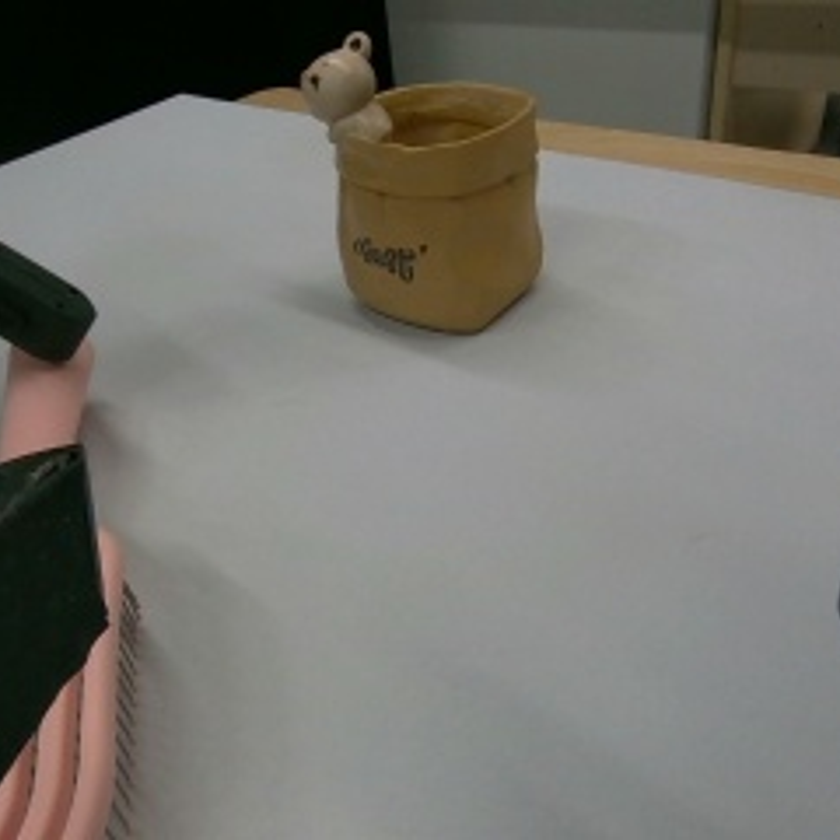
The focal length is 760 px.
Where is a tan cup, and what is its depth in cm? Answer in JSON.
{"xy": [435, 225], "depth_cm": 27.5}
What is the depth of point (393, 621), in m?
0.202
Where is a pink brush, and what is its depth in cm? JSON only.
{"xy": [54, 803], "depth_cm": 15.8}
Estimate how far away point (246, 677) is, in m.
0.195
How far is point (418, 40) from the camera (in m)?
1.681
